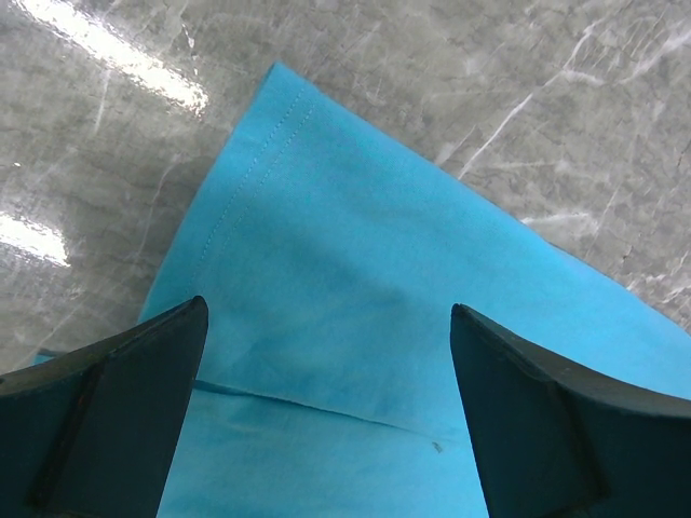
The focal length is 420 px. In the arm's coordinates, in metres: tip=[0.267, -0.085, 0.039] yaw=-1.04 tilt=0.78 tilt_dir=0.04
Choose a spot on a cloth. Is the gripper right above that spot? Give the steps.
Cloth: at (329, 248)
Spot straight below the gripper: (301, 291)
Gap right in the image ≈ 0.012 m
Gap up in the image ≈ 0.016 m
Image right, in the arm's axes = (cos(yaw), sin(yaw)) = (cos(-1.04), sin(-1.04)) = (0.506, -0.862)
Image up, in the arm's axes = (-sin(yaw), cos(yaw)) = (0.862, 0.506)
Move = gap right × image right + gap up × image up = 0.012 × (0.506, -0.862) + 0.016 × (0.862, 0.506) = (0.020, -0.002) m
New position = tip + move = (0.267, -0.085) + (0.020, -0.002) = (0.287, -0.087) m
Length of the move = √(0.020² + (-0.002)²) = 0.02010 m
Lined up (within 0.02 m)? 0.02010 ≥ 0.02, so no
